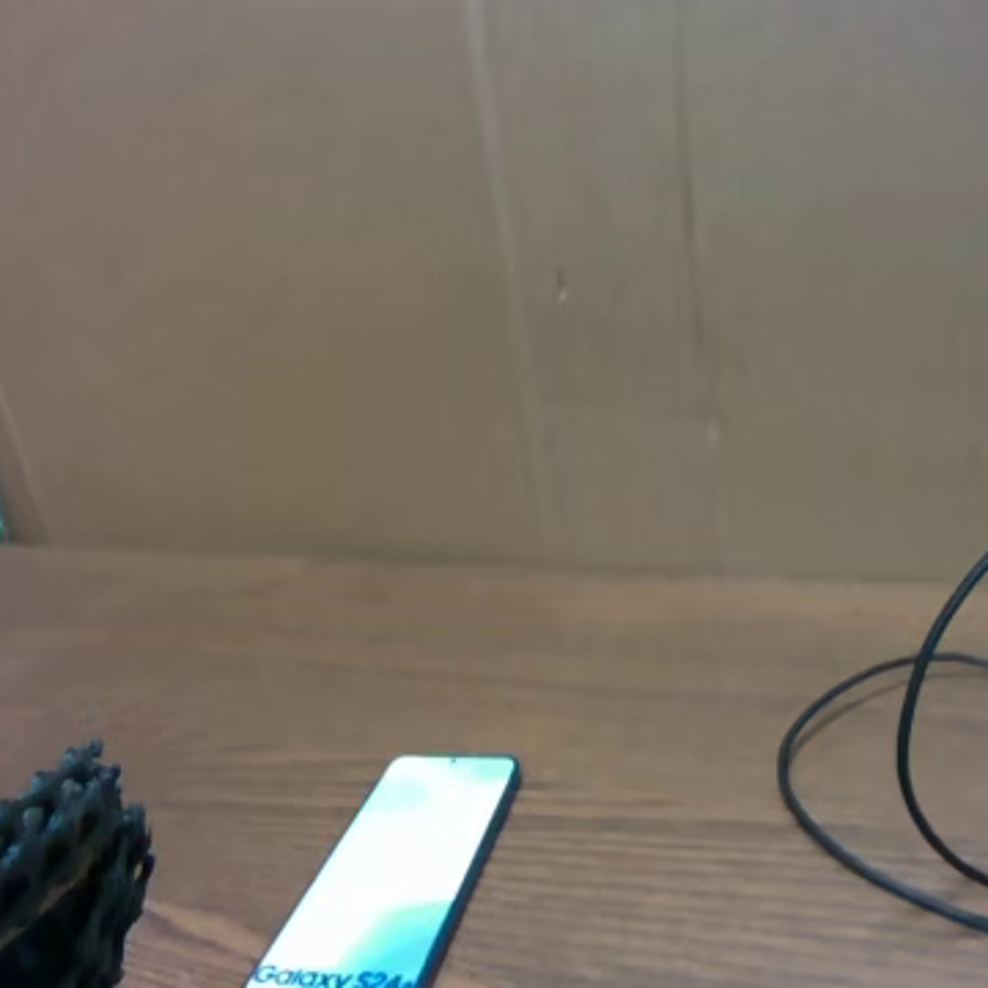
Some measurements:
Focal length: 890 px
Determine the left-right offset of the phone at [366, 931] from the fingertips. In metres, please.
left by 0.10
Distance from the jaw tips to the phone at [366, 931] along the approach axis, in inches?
7
